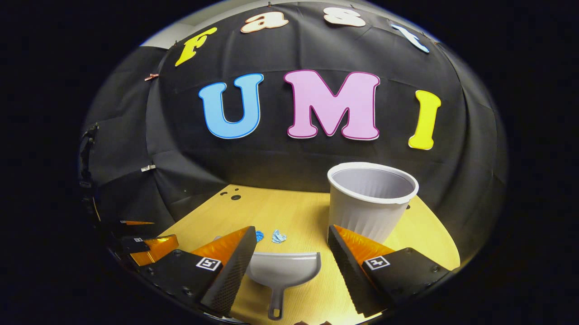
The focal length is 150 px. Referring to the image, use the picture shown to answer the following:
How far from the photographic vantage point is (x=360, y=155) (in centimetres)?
54.5

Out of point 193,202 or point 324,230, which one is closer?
point 324,230

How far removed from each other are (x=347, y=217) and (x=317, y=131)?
40.1 centimetres

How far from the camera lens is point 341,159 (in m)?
0.58

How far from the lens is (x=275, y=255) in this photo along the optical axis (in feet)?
1.08

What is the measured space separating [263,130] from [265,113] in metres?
0.09

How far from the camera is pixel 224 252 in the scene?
0.284ft

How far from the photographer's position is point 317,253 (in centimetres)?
32.8

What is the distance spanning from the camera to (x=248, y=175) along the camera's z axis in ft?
2.46

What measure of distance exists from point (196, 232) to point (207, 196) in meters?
0.46

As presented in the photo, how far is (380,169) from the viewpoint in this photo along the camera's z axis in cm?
36.0

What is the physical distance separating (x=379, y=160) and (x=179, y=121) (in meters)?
1.10

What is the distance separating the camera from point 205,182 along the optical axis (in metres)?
0.81

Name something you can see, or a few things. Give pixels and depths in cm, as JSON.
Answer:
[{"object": "dustpan", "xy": [282, 271], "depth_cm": 27.4}]

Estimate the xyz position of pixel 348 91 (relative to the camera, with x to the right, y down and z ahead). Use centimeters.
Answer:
(21.8, -32.1, 44.9)

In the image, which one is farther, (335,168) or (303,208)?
(303,208)

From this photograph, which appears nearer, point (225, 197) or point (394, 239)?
point (394, 239)

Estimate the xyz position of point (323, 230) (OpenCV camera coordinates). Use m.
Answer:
(0.109, 0.243, 0.430)
